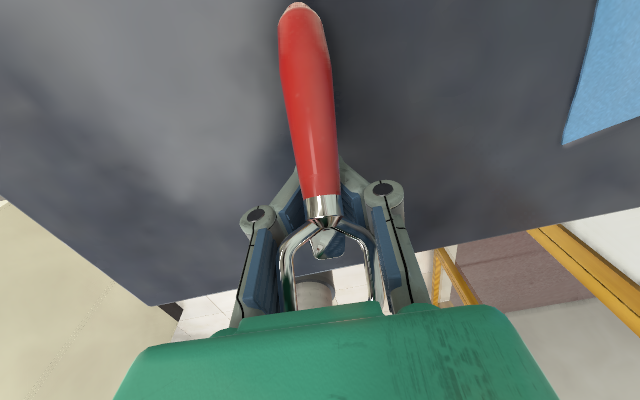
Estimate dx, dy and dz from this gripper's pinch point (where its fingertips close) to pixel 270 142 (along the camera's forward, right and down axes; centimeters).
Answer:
(2.6, -3.3, -2.8)

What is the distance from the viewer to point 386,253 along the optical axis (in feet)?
0.228

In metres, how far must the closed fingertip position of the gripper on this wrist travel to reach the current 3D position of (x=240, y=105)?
0.067

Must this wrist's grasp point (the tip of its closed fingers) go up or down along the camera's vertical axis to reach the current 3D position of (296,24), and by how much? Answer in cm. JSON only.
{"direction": "up", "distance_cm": 6.3}

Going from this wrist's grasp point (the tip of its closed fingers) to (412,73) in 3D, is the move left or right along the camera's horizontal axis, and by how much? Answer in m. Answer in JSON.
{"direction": "right", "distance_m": 0.050}

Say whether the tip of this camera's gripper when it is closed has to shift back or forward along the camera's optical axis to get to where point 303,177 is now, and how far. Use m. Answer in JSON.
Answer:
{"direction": "back", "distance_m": 0.033}

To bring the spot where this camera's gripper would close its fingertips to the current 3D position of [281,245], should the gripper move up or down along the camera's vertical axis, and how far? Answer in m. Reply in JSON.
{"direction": "down", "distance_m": 0.026}

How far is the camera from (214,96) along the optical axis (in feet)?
0.441

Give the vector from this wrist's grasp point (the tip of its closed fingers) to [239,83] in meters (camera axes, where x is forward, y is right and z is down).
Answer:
(0.004, -0.046, -0.055)

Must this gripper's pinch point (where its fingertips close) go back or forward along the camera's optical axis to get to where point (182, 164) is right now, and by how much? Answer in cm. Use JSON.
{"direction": "forward", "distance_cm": 3.2}

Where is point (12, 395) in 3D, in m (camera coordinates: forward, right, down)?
(0.912, -1.176, 0.748)

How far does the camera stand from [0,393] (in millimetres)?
885

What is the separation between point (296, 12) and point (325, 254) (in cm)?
10.0

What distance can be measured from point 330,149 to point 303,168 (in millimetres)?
13

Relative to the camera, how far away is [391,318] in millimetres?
42

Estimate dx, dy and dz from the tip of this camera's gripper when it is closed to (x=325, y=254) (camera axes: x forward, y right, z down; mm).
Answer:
(-34, 1, 30)

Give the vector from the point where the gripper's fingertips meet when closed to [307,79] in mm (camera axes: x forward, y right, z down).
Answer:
(-33, -6, -39)

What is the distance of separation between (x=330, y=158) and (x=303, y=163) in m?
0.011

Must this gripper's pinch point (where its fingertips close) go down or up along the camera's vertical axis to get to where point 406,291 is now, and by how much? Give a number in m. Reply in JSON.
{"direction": "down", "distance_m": 0.034}

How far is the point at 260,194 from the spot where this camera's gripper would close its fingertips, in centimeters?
6.7
